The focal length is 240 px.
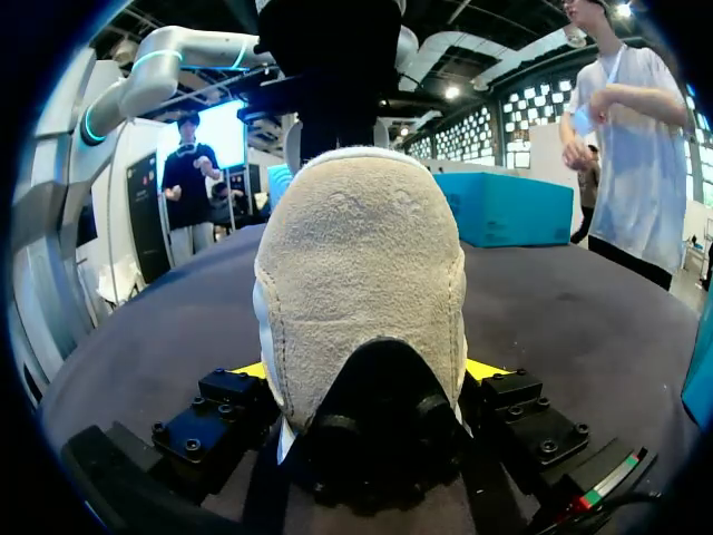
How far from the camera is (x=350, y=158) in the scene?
6.5cm

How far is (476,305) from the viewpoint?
0.708ft

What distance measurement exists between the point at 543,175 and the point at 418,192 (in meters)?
6.041

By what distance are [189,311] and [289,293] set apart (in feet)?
0.831

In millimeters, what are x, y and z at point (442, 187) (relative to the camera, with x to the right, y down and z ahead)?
(165, -201, 505)

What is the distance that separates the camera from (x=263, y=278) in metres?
0.066

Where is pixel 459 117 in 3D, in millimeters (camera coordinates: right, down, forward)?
(2646, -4728, 5599)

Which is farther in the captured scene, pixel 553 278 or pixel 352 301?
pixel 553 278

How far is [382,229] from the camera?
63 millimetres

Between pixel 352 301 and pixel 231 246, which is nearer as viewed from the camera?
pixel 352 301

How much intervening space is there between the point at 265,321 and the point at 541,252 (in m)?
0.471

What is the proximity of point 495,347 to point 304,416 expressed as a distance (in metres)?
0.150

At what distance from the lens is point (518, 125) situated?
418.7 cm

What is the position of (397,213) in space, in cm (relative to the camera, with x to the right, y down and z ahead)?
(0.7, -1.7, 6.3)

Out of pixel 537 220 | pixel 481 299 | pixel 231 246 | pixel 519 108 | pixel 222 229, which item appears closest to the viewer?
pixel 481 299

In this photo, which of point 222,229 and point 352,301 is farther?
point 222,229

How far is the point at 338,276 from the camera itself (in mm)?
62

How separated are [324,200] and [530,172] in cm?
623.9

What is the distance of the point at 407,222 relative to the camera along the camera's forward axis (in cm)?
6.4

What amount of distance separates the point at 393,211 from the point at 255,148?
6.381 metres

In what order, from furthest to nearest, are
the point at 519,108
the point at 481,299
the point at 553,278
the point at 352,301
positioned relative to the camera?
the point at 519,108 > the point at 553,278 > the point at 481,299 > the point at 352,301

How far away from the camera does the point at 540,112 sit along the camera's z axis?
3.450 m

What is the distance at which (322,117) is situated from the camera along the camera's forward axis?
0.376ft
